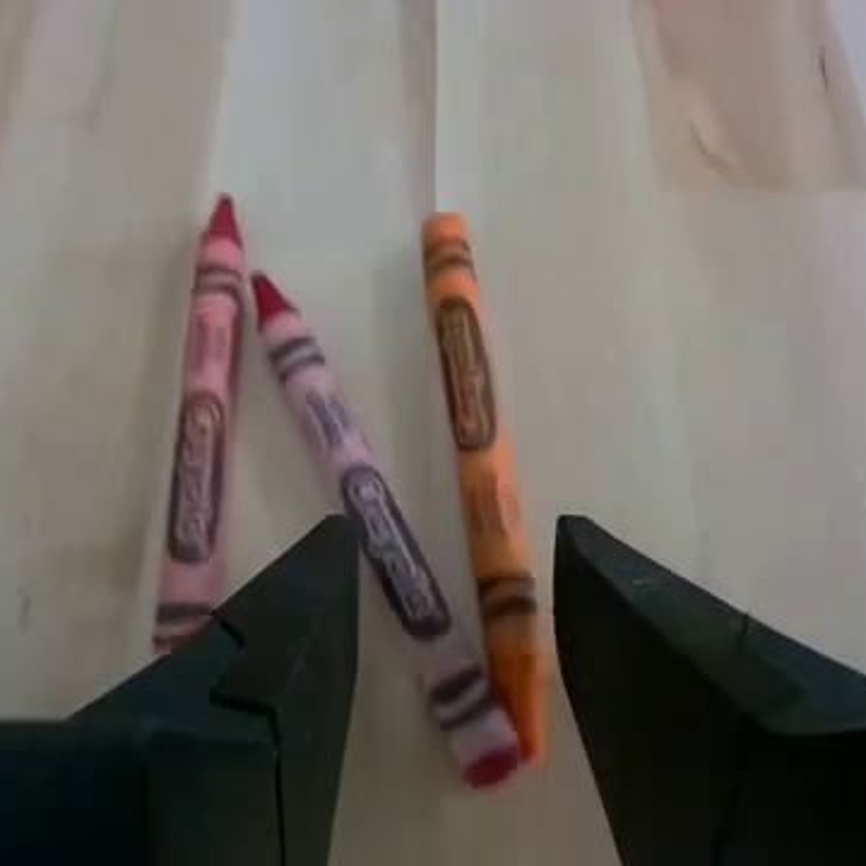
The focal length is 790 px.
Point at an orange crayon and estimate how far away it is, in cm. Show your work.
Pixel: (479, 424)
Endpoints: (444, 216), (535, 759)
Size in pixels = sqrt((535 - 444)**2 + (759 - 216)**2) = 551 px
Actual size ~ 9.3 cm
Depth = focal length * actual size / size in pixels = 790 * 9.3 / 551 = 13.3 cm
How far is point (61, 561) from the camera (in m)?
0.124
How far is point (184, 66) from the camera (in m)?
0.170
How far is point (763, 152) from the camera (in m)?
0.154
